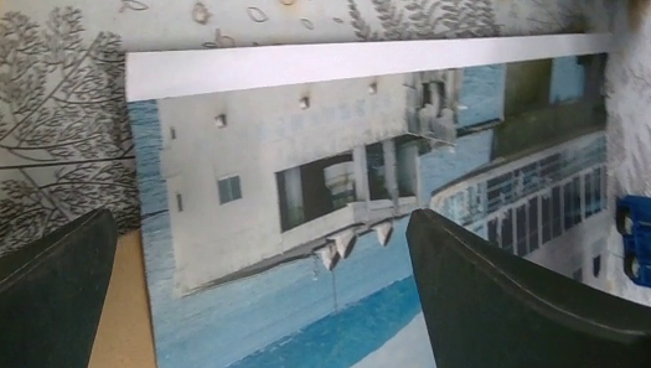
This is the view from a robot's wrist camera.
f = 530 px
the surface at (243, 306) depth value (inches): 7.4
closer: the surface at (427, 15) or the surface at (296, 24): surface at (296, 24)
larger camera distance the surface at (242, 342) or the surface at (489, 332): surface at (242, 342)
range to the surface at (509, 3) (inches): 12.8
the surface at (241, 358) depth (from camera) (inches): 7.4
